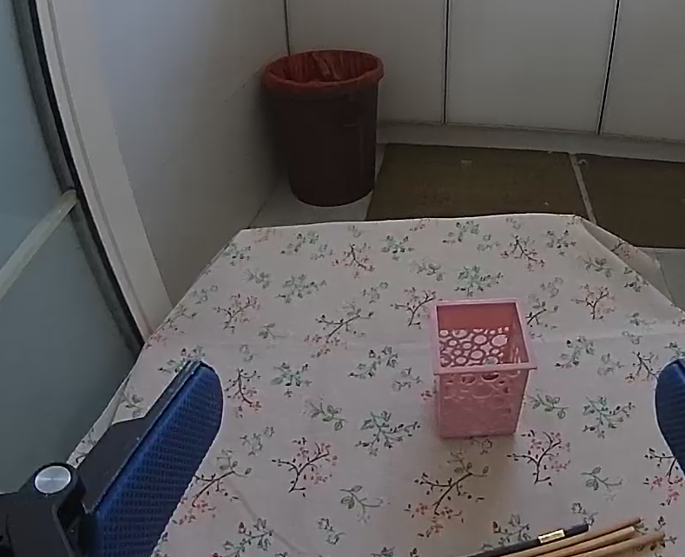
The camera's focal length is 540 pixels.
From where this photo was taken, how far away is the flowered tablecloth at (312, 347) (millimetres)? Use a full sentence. From the viewpoint of this photo, the flowered tablecloth at (312, 347) is 559 millimetres away.
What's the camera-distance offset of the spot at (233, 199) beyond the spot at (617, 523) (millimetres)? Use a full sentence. The depth of the spot at (233, 199) minus the depth of the spot at (617, 523) comes out to 721 millimetres.
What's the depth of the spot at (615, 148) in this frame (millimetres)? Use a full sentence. The spot at (615, 148) is at a depth of 1250 millimetres.
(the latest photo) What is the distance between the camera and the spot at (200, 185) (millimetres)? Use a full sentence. Looking through the camera, the spot at (200, 185) is about 934 millimetres away.
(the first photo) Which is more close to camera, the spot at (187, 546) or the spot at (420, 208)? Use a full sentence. Of the spot at (187, 546) and the spot at (420, 208), the camera is closer to the spot at (187, 546).
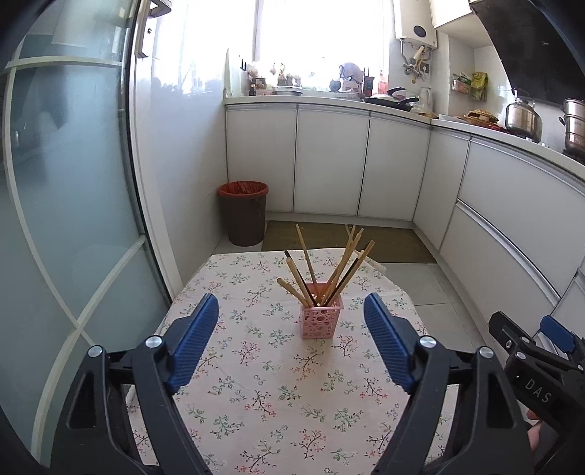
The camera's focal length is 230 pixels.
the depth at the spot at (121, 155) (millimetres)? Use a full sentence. From the lens, the spot at (121, 155) is about 315 millimetres away.
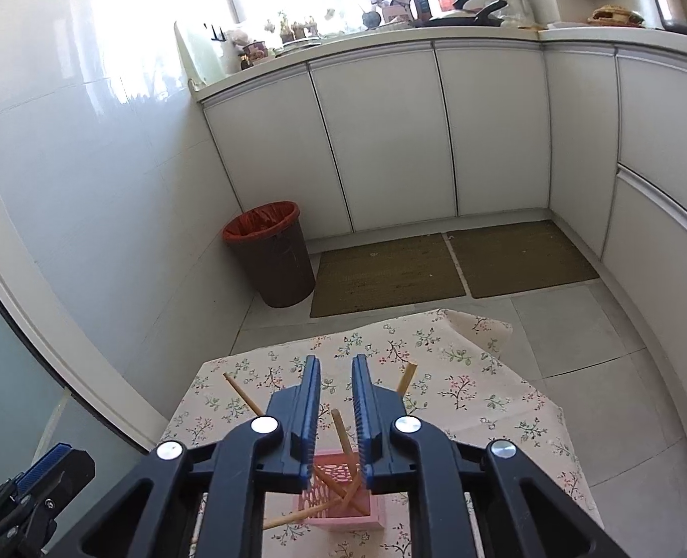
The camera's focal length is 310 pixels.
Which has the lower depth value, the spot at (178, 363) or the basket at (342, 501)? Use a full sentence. For the spot at (178, 363) versus the basket at (342, 501), closer to the camera is the basket at (342, 501).
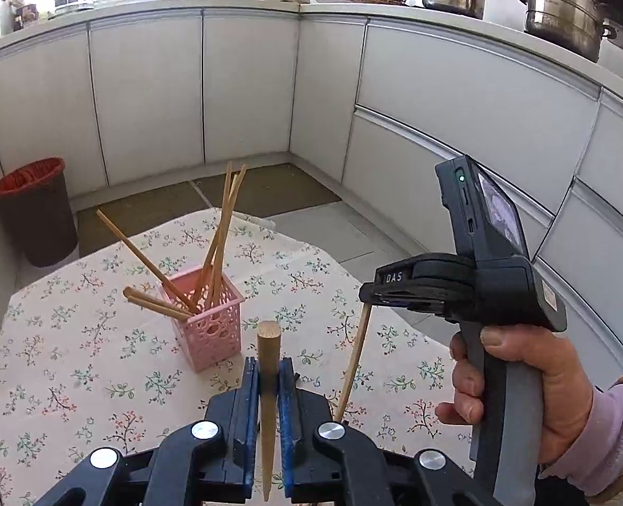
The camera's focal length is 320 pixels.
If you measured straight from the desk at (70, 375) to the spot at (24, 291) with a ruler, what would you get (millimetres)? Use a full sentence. The direct distance between the desk at (70, 375) and the spot at (24, 291) works out to 225 millimetres.
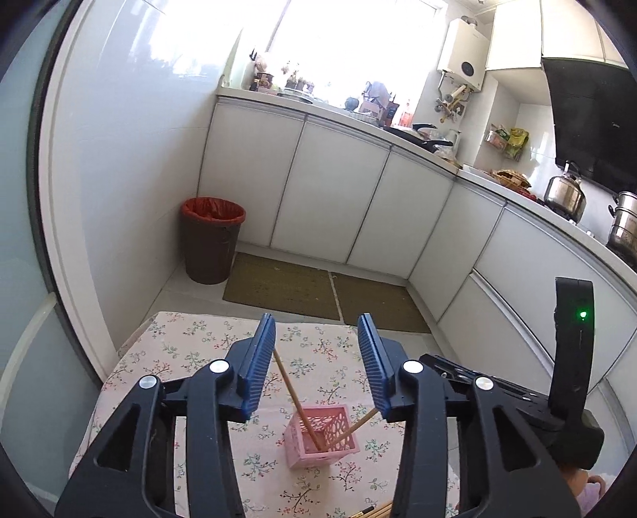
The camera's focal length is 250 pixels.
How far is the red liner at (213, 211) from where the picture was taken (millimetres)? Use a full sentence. The red liner at (213, 211) appears at a camera distance of 988 millimetres.
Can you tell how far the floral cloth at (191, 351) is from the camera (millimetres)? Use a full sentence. The estimated depth of the floral cloth at (191, 351) from the camera is 394 millimetres.
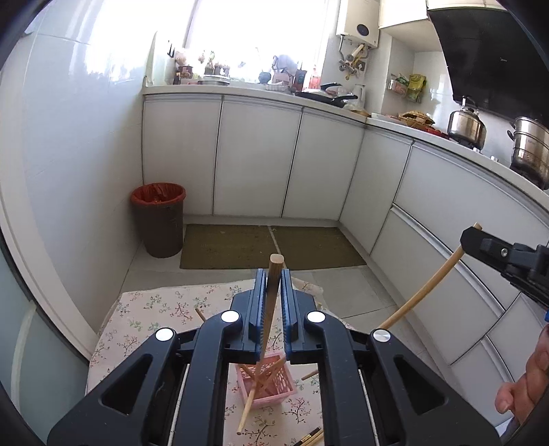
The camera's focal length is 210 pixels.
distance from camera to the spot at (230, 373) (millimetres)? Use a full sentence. From where the picture was taken, the spot at (230, 373) is about 325 millimetres away.
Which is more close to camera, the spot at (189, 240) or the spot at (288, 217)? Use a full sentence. Between the spot at (288, 217) and the spot at (189, 240), the nearer to the camera turns out to be the spot at (189, 240).
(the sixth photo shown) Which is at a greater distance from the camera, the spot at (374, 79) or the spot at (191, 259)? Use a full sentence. Of the two, the spot at (374, 79) and the spot at (191, 259), the farther is the spot at (374, 79).
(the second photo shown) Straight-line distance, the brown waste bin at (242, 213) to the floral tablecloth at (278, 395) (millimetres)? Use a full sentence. Going straight from the brown waste bin at (242, 213) to the floral tablecloth at (278, 395) covers 893 millimetres.
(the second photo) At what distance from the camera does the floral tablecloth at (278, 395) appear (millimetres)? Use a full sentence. The camera depth at the floral tablecloth at (278, 395) is 326 millimetres.
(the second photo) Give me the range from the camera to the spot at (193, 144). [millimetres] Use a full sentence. The camera depth at the spot at (193, 144) is 806 millimetres.
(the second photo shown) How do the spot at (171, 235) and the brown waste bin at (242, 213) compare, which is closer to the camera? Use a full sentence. Of the spot at (171, 235) and the brown waste bin at (242, 213), nearest the camera position is the spot at (171, 235).
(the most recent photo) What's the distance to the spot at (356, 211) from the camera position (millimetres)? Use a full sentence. Along the camera's viewing axis, the spot at (356, 211) is 1190 millimetres out.
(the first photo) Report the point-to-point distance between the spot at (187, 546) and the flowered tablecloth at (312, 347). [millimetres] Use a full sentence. The segment joining the spot at (187, 546) and the flowered tablecloth at (312, 347) has a length of 246 millimetres.
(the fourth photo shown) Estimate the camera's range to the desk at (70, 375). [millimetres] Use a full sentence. The camera is separated from the desk at (70, 375) by 314 millimetres.
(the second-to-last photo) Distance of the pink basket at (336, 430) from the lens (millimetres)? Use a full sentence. The pink basket at (336, 430) sits 291 millimetres from the camera.
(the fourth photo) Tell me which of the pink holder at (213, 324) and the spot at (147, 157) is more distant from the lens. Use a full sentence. Seen from the camera, of the pink holder at (213, 324) and the spot at (147, 157) the further one is the spot at (147, 157).
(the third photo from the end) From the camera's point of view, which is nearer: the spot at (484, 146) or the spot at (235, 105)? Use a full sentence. Depth-wise, of the spot at (484, 146) and the spot at (235, 105), the nearer is the spot at (484, 146).
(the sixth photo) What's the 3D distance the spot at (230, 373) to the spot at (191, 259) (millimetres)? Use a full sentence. A straight line from the spot at (230, 373) to the spot at (191, 259) would be 703 millimetres long.
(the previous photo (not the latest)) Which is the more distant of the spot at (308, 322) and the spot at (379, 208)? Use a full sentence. Of the spot at (308, 322) and the spot at (379, 208), the more remote from the camera is the spot at (379, 208).
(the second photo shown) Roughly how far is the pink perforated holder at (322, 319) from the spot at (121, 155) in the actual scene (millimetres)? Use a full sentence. The vector from the pink perforated holder at (322, 319) to the spot at (121, 155) has a length of 502 millimetres.
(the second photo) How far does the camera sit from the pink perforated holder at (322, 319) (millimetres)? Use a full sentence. The estimated depth of the pink perforated holder at (322, 319) from the camera is 410 millimetres.
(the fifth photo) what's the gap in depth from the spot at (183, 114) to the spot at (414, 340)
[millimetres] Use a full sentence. The front-to-back separation from the spot at (183, 114) back to the spot at (414, 340) is 438 millimetres.
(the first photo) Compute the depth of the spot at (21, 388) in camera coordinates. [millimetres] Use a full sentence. The photo places the spot at (21, 388) at a depth of 399 millimetres.
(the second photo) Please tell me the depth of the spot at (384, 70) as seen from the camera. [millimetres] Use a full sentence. The spot at (384, 70) sits 1333 millimetres from the camera.
